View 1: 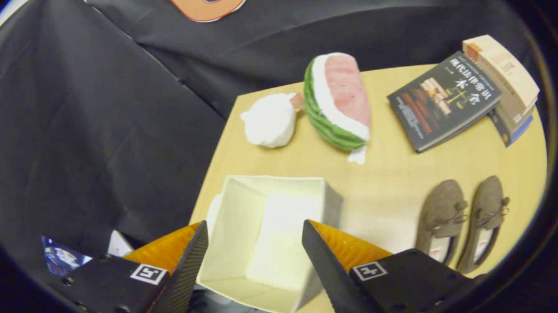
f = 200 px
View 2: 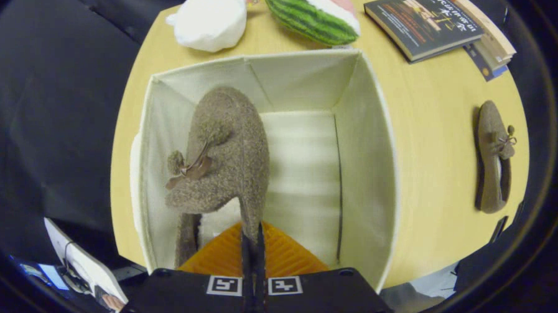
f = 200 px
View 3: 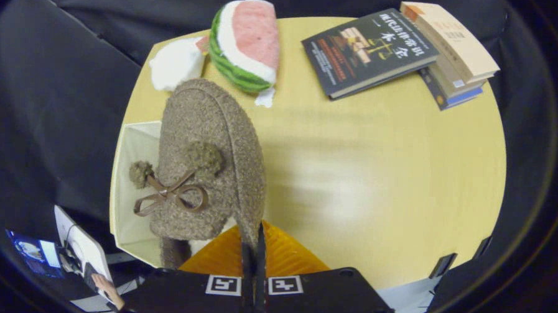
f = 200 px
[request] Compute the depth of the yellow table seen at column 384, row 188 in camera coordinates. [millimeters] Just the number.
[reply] 346
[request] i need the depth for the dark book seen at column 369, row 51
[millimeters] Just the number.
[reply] 317
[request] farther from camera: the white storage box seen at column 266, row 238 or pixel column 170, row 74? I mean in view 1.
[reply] pixel column 170, row 74
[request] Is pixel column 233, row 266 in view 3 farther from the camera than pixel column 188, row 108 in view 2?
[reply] No
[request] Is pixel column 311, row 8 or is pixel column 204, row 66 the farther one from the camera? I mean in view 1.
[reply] pixel column 204, row 66
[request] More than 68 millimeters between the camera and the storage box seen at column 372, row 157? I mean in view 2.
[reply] Yes
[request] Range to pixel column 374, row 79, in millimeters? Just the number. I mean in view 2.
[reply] 124
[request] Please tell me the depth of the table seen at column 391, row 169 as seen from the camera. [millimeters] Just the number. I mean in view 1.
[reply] 393
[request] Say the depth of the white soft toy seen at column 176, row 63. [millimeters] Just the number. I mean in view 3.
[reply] 374
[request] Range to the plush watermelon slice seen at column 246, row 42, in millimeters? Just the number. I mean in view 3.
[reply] 322
